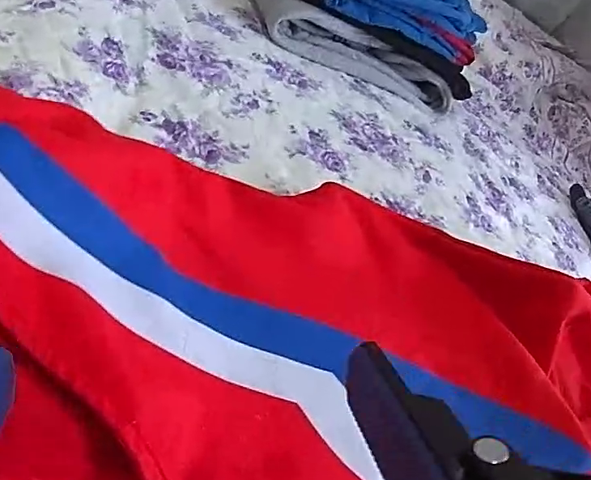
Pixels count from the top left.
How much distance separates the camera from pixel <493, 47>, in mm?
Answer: Roughly 790 mm.
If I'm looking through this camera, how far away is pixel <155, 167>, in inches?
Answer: Looks like 7.5 in.
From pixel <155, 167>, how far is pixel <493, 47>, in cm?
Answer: Somewhere around 79.1 cm.
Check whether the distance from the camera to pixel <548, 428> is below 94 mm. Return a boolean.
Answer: false
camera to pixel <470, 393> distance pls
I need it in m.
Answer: Pixel <470, 393> sits about 0.224 m away.
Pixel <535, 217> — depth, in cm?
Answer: Close to 51.8 cm.
